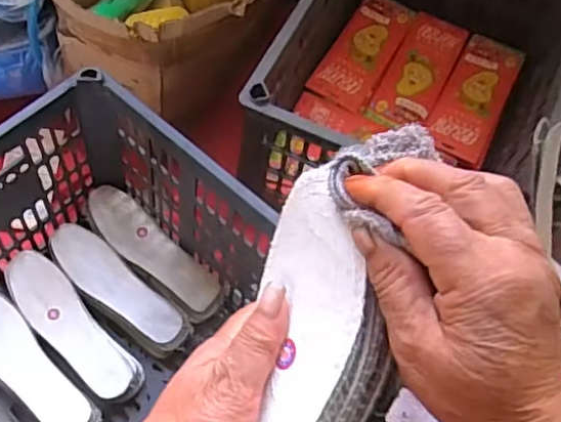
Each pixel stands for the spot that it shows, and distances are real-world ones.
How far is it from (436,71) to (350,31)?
6.05 inches

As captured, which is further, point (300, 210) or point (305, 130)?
point (305, 130)

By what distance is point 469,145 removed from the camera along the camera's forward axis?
97.4cm

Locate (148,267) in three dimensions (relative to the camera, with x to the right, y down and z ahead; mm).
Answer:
(-182, 78, 835)

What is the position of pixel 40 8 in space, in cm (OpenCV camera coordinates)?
(-33.4, -28.2, 82.3)

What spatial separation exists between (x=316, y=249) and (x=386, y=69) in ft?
2.55

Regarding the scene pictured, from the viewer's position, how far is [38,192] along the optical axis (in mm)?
765

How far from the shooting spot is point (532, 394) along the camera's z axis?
0.25m

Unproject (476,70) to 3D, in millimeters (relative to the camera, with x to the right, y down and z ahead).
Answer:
(313, -229, 1056)

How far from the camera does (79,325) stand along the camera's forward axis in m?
0.79

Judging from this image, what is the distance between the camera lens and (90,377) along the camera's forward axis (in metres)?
0.75

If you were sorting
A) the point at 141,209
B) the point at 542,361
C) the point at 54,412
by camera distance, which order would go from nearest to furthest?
the point at 542,361 → the point at 54,412 → the point at 141,209

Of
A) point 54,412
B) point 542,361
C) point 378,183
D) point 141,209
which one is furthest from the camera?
point 141,209

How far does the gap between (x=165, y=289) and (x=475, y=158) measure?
1.645ft

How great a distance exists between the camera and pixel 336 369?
288mm

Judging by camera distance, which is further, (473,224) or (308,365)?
(308,365)

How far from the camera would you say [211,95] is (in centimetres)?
102.8

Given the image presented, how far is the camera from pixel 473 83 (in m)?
1.04

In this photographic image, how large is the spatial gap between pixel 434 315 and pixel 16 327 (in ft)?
2.15

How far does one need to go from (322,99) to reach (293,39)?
0.18 meters

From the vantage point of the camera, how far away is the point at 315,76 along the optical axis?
1003 mm

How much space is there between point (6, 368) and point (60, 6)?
18.50 inches
